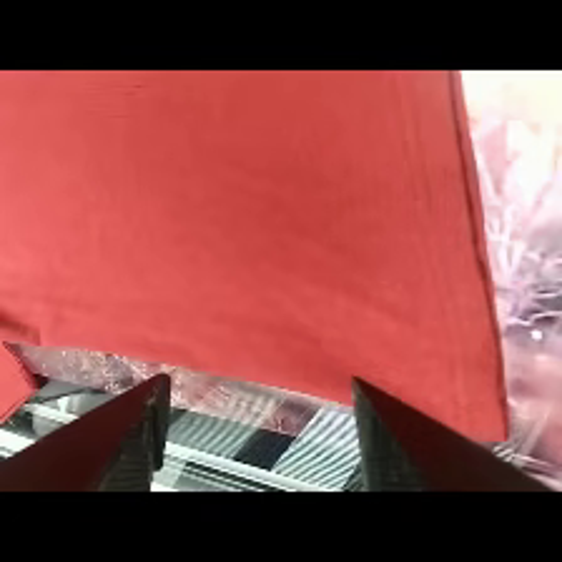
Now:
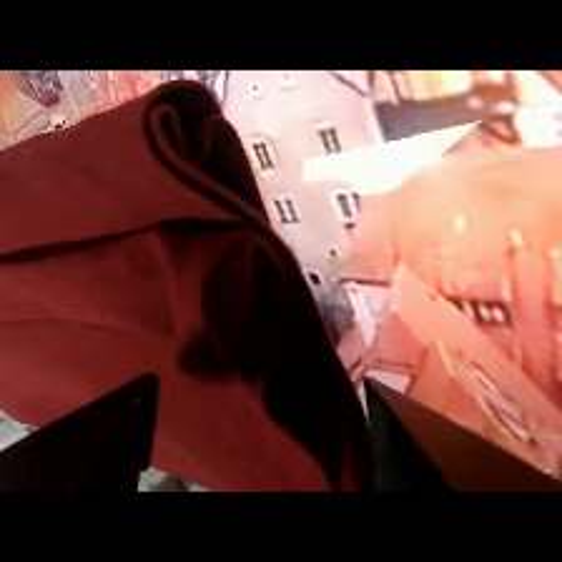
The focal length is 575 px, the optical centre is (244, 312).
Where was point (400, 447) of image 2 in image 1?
on the gripper
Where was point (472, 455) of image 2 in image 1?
on the gripper
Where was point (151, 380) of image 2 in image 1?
on the gripper
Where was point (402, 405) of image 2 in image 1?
on the gripper
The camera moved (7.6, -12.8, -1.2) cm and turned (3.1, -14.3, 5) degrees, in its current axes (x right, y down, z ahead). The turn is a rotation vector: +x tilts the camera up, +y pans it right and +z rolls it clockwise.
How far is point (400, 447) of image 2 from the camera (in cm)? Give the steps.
In image 1: it moves with the camera, so can't triangulate
Depth by eye: about 13.5 cm
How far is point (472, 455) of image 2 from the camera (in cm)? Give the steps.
In image 1: it moves with the camera, so can't triangulate
Depth by eye: about 11.4 cm
